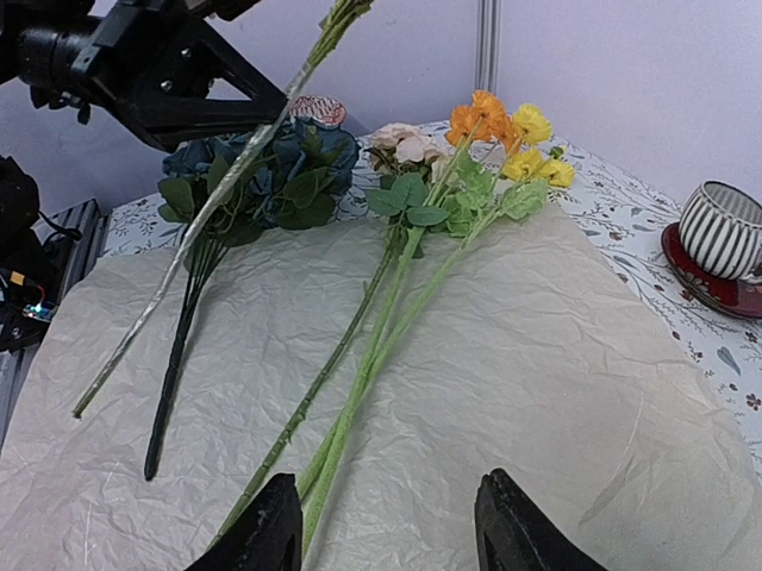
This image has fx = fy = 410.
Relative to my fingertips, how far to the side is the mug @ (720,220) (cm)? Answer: 31.5 cm right
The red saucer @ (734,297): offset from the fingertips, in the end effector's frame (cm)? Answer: 34.4 cm right, 5.1 cm down, 19.6 cm forward
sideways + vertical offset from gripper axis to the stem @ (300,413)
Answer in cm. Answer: 5.4 cm left, 9.5 cm down
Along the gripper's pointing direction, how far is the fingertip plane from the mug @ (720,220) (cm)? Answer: 21.8 cm
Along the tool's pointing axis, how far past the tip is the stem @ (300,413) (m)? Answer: 0.128 m
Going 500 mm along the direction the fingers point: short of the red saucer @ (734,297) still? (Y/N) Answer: N
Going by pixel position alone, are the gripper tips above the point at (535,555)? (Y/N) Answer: Y
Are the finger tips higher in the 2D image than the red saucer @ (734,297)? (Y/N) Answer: N
